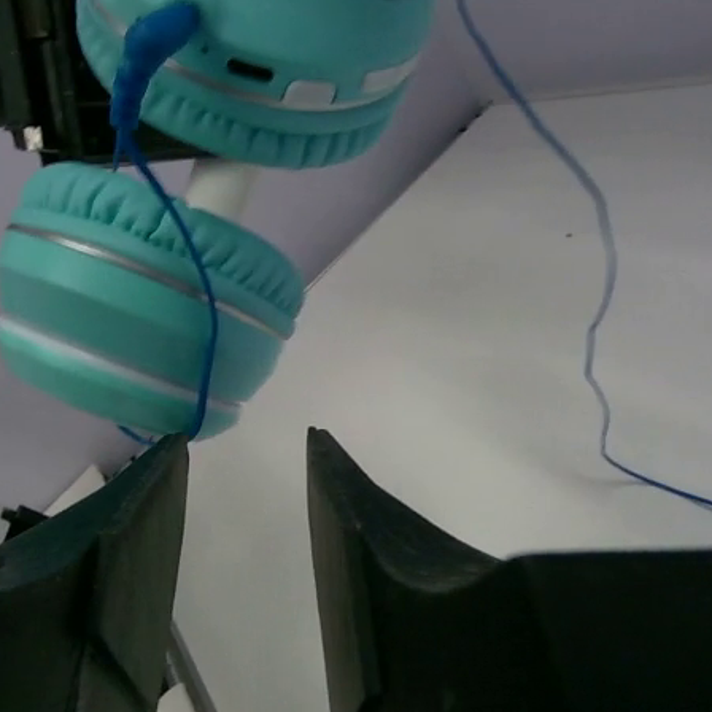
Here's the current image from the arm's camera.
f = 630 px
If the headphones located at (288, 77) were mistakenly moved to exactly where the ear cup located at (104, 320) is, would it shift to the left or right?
left

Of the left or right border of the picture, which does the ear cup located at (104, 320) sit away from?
right

